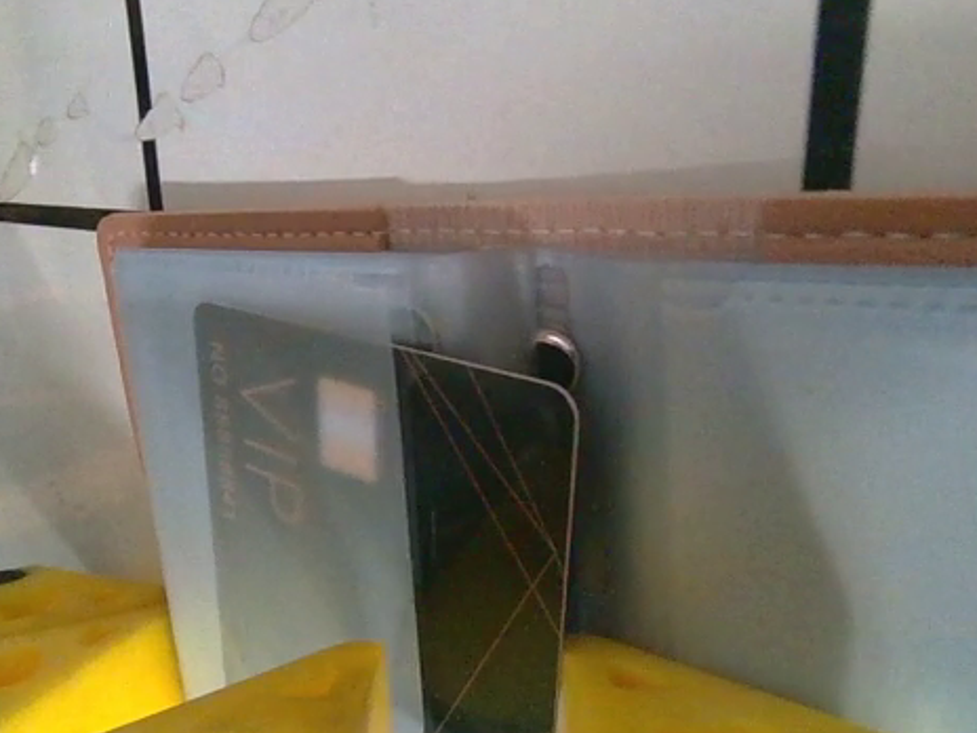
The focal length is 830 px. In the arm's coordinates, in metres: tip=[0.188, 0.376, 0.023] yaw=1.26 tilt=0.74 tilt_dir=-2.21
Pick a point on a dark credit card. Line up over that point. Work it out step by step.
Dark credit card: pixel (493, 559)
Where the gripper would land: (466, 684)
Error right in the image ≈ 0.005 m
Error up in the image ≈ 0.017 m
Image right, in the arm's axes = (cos(yaw), sin(yaw)) = (cos(1.26), sin(1.26)) = (0.306, 0.952)
Image up, in the arm's axes = (-sin(yaw), cos(yaw)) = (-0.952, 0.306)
Move = error right × image right + error up × image up = 0.005 × (0.306, 0.952) + 0.017 × (-0.952, 0.306) = (-0.015, 0.010) m
Goal = tip + move = (0.188, 0.376) + (-0.015, 0.010) = (0.173, 0.386) m
Distance to move = √((-0.015)² + 0.010²) = 0.018 m
Lined up before moving (within 0.02 m)? 0.018 < 0.02, so yes
